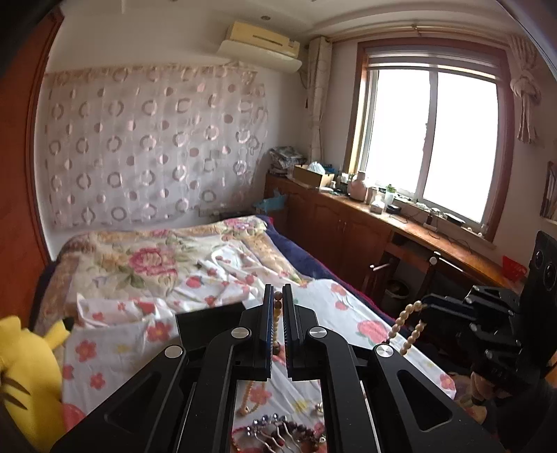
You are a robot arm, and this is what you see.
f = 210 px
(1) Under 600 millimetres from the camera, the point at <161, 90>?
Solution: no
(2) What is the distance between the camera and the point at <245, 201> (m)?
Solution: 2.295 metres
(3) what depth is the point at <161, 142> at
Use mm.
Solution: 1577 millimetres
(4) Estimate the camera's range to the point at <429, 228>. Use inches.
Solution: 51.8 inches
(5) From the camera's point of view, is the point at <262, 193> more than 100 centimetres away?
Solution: yes
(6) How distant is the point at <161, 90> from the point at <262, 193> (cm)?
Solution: 156.6 centimetres
